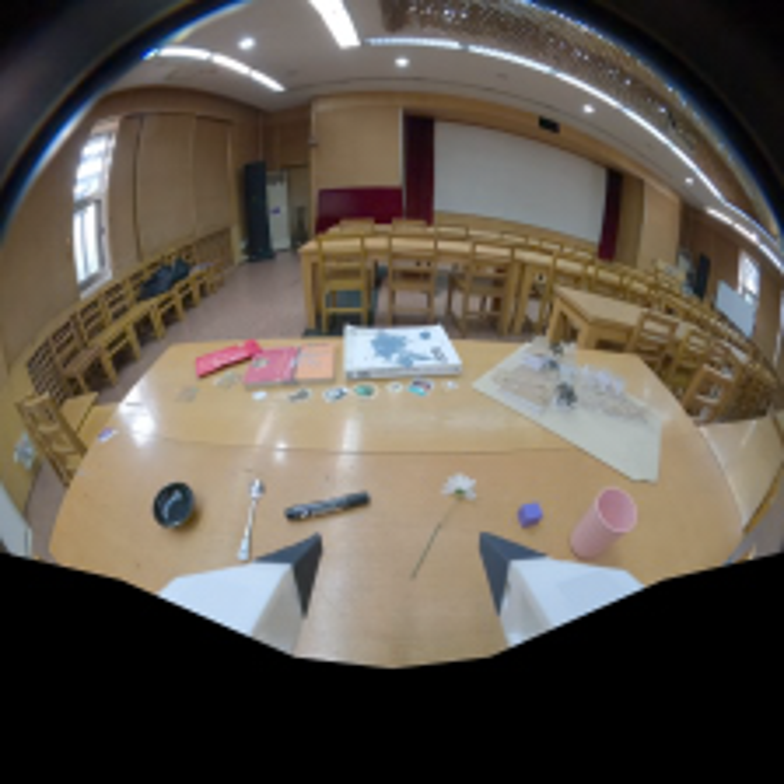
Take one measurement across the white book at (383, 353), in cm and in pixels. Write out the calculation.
Actual size ≈ 28.9 cm
Edges: (344, 353), (456, 353)
Apparent size = 456 − 344 = 112 px
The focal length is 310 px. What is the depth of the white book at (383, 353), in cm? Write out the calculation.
Distance from the camera = focal length × actual size / apparent size = 310 × 28.9 / 112 = 80.0 cm
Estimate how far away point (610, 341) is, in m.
1.373
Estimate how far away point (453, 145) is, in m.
4.803
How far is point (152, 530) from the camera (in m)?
0.369
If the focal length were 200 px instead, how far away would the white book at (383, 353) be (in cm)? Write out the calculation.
Distance from the camera = focal length × actual size / apparent size = 200 × 28.9 / 112 = 51.6 cm
